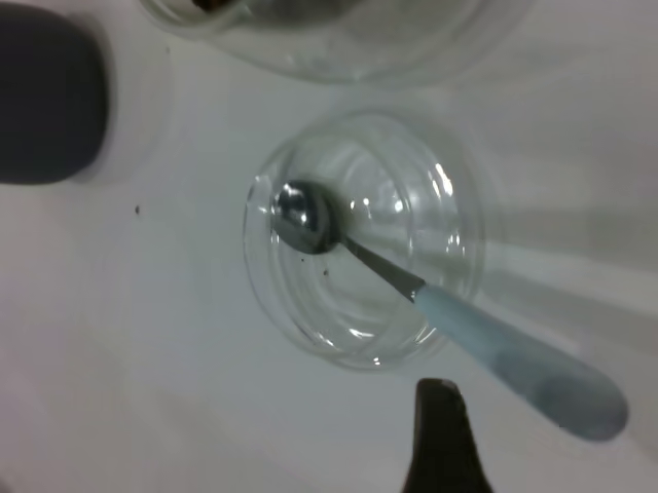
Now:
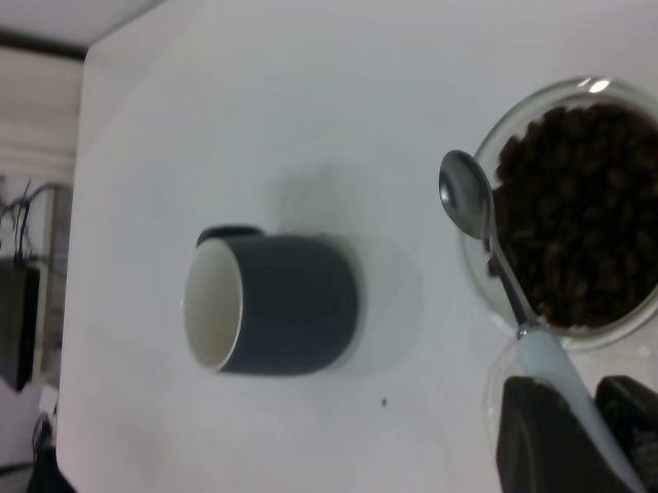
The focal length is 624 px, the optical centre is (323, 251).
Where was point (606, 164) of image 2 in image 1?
out of view
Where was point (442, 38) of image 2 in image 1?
out of view
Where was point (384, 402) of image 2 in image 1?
[136, 209]
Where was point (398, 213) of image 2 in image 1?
out of view
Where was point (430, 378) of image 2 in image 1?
[182, 176]
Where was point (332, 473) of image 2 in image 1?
[95, 304]
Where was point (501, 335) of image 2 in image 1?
[249, 110]
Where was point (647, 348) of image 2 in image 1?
[390, 99]
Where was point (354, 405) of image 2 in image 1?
[112, 222]
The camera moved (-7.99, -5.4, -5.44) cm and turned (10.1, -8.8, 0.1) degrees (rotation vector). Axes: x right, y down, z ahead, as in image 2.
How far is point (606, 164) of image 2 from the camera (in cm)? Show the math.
Match in image 1: out of view, so can't triangulate
Depth: about 20.7 cm
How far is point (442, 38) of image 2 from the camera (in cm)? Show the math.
Match in image 1: out of view, so can't triangulate
Depth: about 35.6 cm
